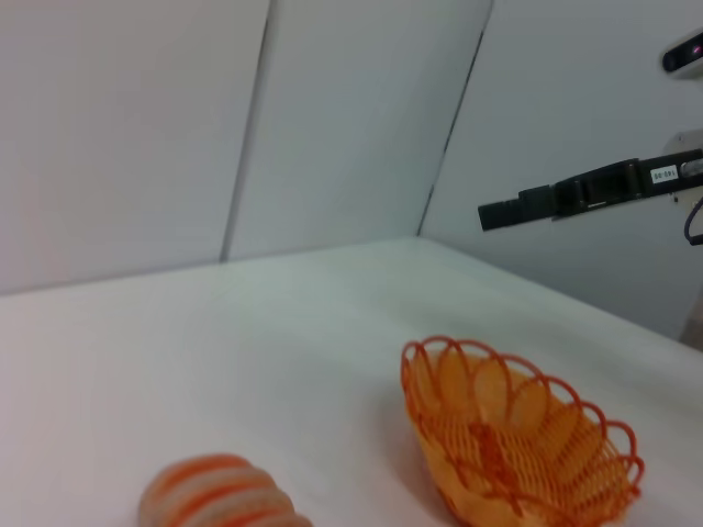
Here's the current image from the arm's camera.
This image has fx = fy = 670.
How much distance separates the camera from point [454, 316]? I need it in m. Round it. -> 0.66 metres
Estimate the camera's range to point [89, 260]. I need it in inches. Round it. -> 19 inches
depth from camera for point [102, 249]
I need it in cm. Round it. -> 50 centimetres
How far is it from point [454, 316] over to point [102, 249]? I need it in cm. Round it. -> 33 centimetres
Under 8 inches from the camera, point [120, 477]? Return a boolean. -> False
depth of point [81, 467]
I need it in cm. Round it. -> 31 centimetres
